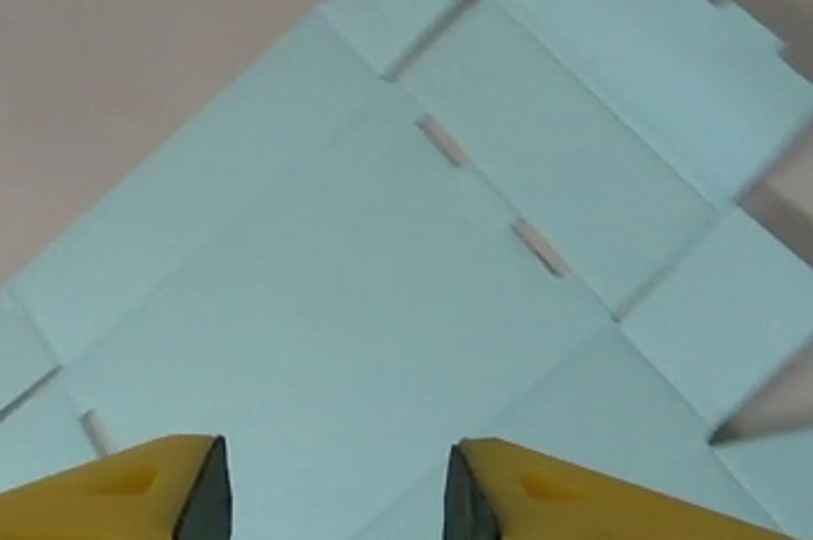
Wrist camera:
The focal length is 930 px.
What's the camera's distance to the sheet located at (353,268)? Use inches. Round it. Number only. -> 11
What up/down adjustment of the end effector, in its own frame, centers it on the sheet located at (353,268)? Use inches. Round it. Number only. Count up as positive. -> -3
